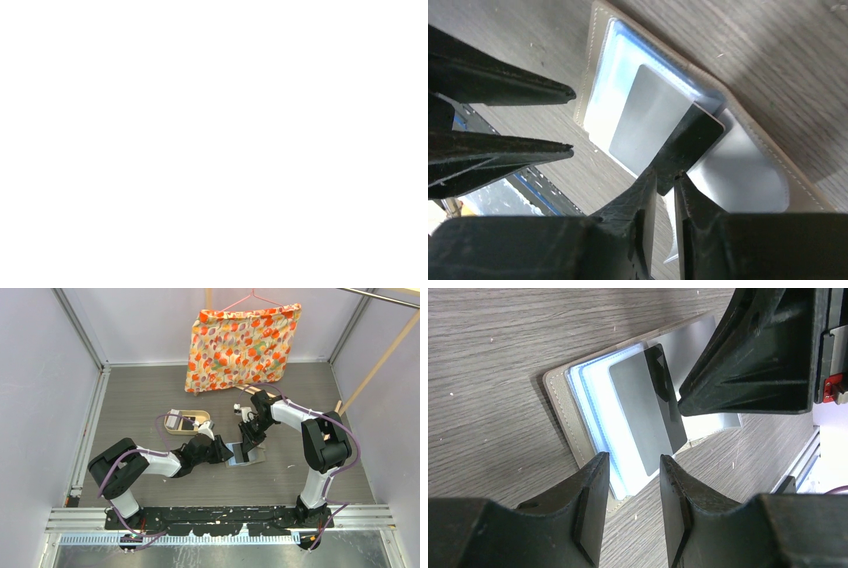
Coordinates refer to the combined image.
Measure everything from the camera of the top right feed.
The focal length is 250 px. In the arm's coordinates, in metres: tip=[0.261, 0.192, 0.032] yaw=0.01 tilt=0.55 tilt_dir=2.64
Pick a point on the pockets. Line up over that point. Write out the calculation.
Pockets: pixel (646, 119)
Where the gripper would land: (669, 168)
Error right in the image ≈ -0.016 m
Error up in the image ≈ 0.028 m
Image right, in the arm's axes = (cos(yaw), sin(yaw)) = (cos(0.01), sin(0.01)) = (1.000, 0.010)
Image up, in the arm's axes = (-sin(yaw), cos(yaw)) = (-0.010, 1.000)
Move = error right × image right + error up × image up = -0.016 × (1.000, 0.010) + 0.028 × (-0.010, 1.000) = (-0.016, 0.028) m
Goal = tip + move = (0.261, 0.192) + (-0.016, 0.028) = (0.245, 0.220) m
Distance to move = √((-0.016)² + 0.028²) = 0.032 m
Lined up to begin with (within 0.02 m)? 0.032 ≥ 0.02, so no
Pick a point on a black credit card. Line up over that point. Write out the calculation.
Black credit card: pixel (690, 143)
Where the gripper would land: (669, 168)
Error right in the image ≈ 0.012 m
Error up in the image ≈ 0.022 m
Image right, in the arm's axes = (cos(yaw), sin(yaw)) = (cos(0.01), sin(0.01)) = (1.000, 0.010)
Image up, in the arm's axes = (-sin(yaw), cos(yaw)) = (-0.010, 1.000)
Move = error right × image right + error up × image up = 0.012 × (1.000, 0.010) + 0.022 × (-0.010, 1.000) = (0.012, 0.022) m
Goal = tip + move = (0.261, 0.192) + (0.012, 0.022) = (0.273, 0.214) m
Distance to move = √(0.012² + 0.022²) = 0.025 m
Lined up to begin with (within 0.02 m)? 0.025 ≥ 0.02, so no
